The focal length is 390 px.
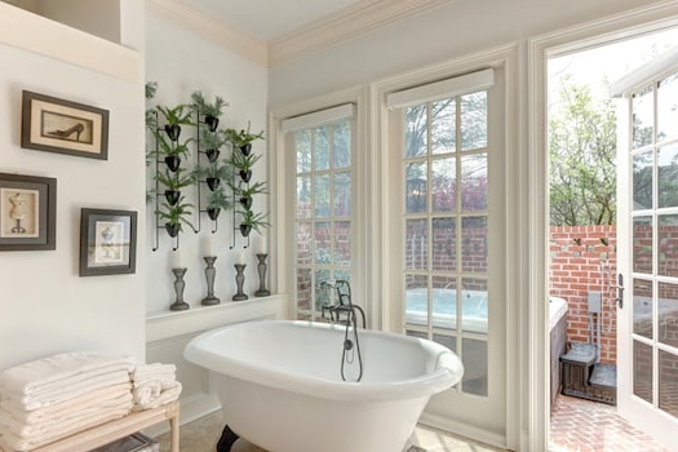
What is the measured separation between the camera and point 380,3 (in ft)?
8.22

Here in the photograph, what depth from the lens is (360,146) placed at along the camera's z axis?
2.69 m

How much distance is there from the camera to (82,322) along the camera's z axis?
1.69m

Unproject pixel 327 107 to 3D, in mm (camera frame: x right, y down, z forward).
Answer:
(-76, -862, 2884)

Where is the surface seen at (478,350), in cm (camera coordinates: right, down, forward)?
(84, 75, 224)

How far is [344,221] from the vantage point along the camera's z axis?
2.90 m

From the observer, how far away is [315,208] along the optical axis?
308 centimetres

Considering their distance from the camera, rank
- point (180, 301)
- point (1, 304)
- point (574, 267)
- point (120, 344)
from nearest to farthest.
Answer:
point (1, 304) < point (120, 344) < point (180, 301) < point (574, 267)

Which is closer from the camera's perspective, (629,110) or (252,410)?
(252,410)

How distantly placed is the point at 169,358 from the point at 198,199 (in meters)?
1.06

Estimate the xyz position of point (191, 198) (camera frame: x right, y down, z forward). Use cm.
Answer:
(-100, -19, 274)

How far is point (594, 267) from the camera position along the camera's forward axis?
347 cm

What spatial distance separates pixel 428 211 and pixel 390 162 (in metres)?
0.43

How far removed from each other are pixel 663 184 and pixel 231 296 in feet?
9.36

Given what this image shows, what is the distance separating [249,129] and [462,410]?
2.52 metres

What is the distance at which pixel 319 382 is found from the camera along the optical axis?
61.1 inches

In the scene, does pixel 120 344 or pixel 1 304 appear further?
pixel 120 344

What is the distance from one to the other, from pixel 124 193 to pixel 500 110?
1.98 metres

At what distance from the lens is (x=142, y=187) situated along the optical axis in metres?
1.91

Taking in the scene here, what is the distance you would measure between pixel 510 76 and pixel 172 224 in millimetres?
2172

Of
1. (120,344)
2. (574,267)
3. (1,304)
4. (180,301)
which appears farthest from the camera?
(574,267)

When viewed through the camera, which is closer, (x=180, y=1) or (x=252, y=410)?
(x=252, y=410)

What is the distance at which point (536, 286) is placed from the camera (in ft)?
6.35
